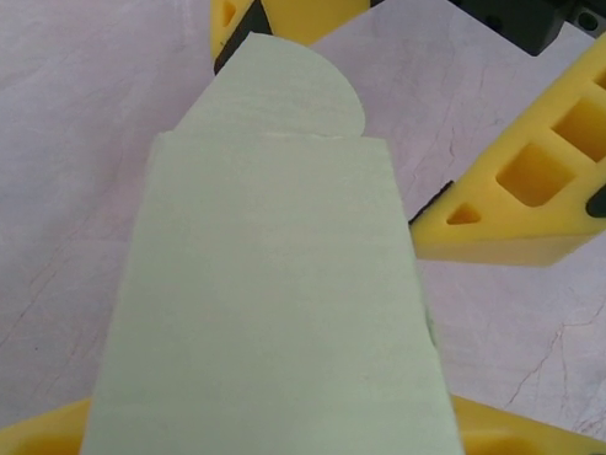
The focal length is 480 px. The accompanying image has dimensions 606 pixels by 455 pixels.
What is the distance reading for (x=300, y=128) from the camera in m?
0.08

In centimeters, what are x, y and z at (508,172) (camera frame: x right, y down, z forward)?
(4.1, -1.1, 9.9)

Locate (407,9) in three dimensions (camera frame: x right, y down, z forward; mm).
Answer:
(89, -188, 418)

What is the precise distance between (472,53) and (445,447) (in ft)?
1.28

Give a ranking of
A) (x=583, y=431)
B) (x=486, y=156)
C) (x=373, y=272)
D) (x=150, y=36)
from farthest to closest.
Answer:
(x=150, y=36), (x=583, y=431), (x=486, y=156), (x=373, y=272)

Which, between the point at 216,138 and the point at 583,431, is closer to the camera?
the point at 216,138

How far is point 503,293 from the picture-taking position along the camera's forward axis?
0.826 ft

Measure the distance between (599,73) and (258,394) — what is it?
0.08m

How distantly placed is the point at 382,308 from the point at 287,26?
101mm

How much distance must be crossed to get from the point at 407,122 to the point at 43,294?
0.791ft

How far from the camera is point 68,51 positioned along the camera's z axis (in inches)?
12.95

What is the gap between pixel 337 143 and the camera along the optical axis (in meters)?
0.08

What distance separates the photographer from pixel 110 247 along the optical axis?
23.8cm

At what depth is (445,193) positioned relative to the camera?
0.10 meters

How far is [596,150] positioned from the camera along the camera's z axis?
0.312 ft

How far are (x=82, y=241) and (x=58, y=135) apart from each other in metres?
0.08

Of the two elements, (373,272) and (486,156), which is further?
(486,156)

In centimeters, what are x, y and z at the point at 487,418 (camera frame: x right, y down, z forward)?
(2.8, 2.9, 7.4)

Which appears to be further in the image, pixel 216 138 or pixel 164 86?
pixel 164 86

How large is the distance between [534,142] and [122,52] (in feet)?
1.04

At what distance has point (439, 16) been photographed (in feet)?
1.37

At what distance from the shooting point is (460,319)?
239 millimetres

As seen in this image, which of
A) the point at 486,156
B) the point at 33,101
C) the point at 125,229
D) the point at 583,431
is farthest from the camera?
the point at 33,101
